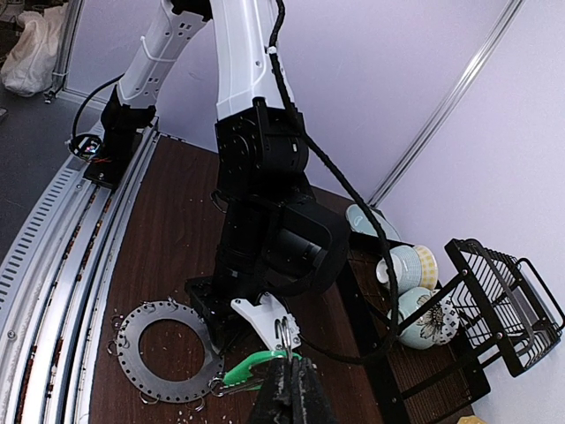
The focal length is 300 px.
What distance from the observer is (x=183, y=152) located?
2.140 ft

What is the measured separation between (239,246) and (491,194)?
0.638 metres

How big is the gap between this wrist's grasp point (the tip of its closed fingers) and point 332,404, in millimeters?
364

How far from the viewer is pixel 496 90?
0.634 m

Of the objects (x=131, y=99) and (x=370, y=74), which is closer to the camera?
(x=131, y=99)

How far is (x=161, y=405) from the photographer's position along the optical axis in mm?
267

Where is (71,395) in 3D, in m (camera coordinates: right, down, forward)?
(-0.232, 0.200, 0.221)

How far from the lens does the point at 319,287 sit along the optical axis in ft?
0.802

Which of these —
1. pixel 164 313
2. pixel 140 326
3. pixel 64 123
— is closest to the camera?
pixel 140 326

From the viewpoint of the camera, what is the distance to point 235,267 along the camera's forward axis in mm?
285

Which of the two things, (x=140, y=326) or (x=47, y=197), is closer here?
(x=140, y=326)

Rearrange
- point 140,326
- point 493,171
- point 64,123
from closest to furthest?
point 140,326 → point 64,123 → point 493,171

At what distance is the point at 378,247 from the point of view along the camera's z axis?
668 millimetres

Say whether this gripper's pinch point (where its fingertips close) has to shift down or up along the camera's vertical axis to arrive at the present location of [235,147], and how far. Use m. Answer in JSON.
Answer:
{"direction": "up", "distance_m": 0.106}

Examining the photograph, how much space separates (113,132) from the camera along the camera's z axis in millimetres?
464

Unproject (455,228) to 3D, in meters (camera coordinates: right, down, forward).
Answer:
(0.435, 0.048, 0.683)

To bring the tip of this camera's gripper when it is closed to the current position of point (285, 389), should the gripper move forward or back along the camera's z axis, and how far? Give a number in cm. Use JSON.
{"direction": "back", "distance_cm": 2.0}

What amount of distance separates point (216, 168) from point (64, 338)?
0.490 m

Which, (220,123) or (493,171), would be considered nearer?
(220,123)

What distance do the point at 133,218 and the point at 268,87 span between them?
0.334 meters

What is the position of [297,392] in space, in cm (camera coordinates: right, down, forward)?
(0.3, 4.9, 7.0)

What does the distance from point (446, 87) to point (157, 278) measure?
0.882m

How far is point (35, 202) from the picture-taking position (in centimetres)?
35.2

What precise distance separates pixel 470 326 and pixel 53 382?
0.717 m

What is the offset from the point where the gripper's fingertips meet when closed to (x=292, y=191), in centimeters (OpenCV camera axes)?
(0.4, -7.2, 18.8)

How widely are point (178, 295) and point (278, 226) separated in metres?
0.229

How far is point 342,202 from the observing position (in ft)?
2.795
